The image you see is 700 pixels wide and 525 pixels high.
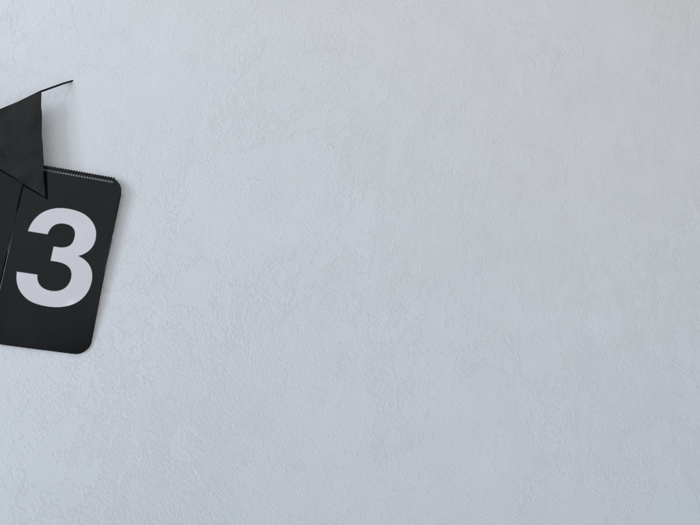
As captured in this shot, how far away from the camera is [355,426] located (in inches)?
42.3

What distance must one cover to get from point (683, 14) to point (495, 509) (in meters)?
1.17

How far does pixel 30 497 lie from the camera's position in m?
0.95

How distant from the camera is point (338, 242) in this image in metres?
1.12

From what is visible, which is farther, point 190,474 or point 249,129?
point 249,129

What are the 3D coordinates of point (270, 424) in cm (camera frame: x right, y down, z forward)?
(-14, 27, 104)

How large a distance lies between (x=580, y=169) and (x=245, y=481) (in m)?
0.90

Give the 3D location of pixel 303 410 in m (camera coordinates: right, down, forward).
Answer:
(-0.08, 0.25, 1.06)

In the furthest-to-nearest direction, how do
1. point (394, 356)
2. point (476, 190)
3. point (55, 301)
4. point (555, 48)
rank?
point (555, 48), point (476, 190), point (394, 356), point (55, 301)

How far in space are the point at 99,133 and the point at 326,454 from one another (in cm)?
69

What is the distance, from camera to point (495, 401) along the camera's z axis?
3.73ft

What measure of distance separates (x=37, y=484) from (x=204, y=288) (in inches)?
15.7

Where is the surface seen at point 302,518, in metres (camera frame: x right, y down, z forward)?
(-0.08, 0.43, 1.03)

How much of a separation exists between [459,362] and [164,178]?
632mm

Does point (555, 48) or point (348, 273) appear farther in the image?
point (555, 48)

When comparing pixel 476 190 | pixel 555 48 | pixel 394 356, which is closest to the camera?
pixel 394 356

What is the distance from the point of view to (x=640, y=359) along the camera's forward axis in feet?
4.00

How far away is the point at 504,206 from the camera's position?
3.96 ft

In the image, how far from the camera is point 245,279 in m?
1.07

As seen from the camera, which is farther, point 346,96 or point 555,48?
point 555,48

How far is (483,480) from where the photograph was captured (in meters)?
1.11

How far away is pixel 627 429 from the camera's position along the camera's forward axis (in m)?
1.19

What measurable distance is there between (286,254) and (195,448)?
37 cm
